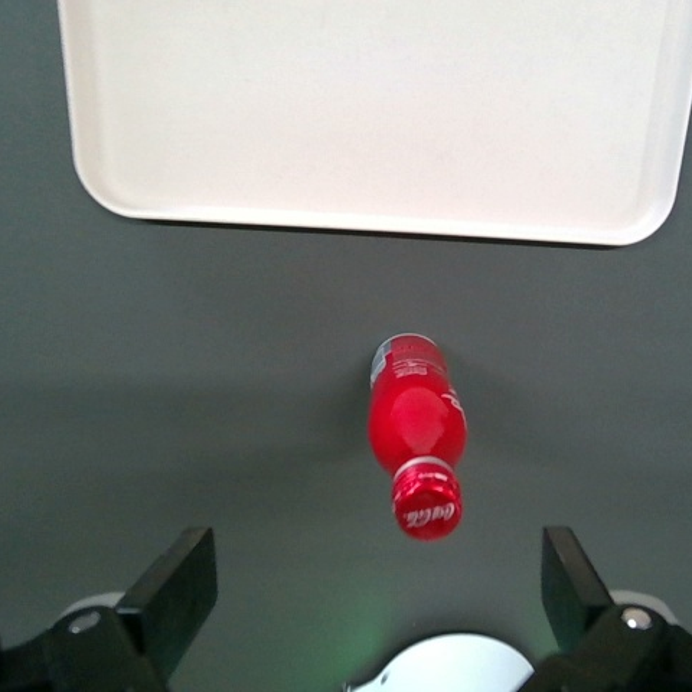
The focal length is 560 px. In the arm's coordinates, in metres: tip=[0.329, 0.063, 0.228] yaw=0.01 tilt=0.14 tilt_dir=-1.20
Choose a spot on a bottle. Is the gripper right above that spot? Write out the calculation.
Bottle: at (417, 427)
Spot straight below the gripper: (376, 335)
Gap right in the image ≈ 0.019 m
Gap up in the image ≈ -0.010 m
Image right, in the arm's axes = (cos(yaw), sin(yaw)) = (cos(0.01), sin(0.01)) = (1.000, 0.010)
Image up, in the arm's axes = (-sin(yaw), cos(yaw)) = (-0.010, 1.000)
Move = gap right × image right + gap up × image up = 0.019 × (1.000, 0.010) + (-0.010) × (-0.010, 1.000) = (0.019, -0.010) m
Goal = tip + move = (0.329, 0.063) + (0.019, -0.010) = (0.348, 0.053) m
Length of the move = √(0.019² + (-0.010)²) = 0.021 m
Lined up (within 0.02 m)? 0.021 ≥ 0.02, so no
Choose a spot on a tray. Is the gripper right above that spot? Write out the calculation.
Tray: at (372, 116)
Spot straight below the gripper: (376, 335)
Gap right in the image ≈ 0.002 m
Gap up in the image ≈ 0.143 m
Image right, in the arm's axes = (cos(yaw), sin(yaw)) = (cos(0.01), sin(0.01)) = (1.000, 0.010)
Image up, in the arm's axes = (-sin(yaw), cos(yaw)) = (-0.010, 1.000)
Move = gap right × image right + gap up × image up = 0.002 × (1.000, 0.010) + 0.143 × (-0.010, 1.000) = (0.001, 0.143) m
Goal = tip + move = (0.329, 0.063) + (0.001, 0.143) = (0.330, 0.206) m
Length of the move = √(0.001² + 0.143²) = 0.143 m
Lined up (within 0.02 m)? 0.143 ≥ 0.02, so no
